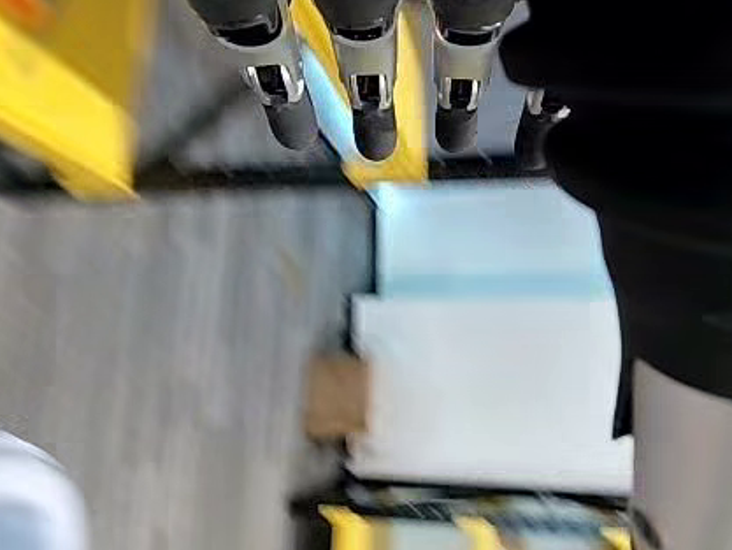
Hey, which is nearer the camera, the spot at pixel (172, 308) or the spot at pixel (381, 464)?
The spot at pixel (172, 308)
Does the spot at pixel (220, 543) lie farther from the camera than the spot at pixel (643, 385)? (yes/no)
Yes
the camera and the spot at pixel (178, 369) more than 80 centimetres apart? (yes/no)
Yes
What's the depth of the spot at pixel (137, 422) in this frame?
95.0 centimetres
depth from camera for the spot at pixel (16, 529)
28.2 centimetres
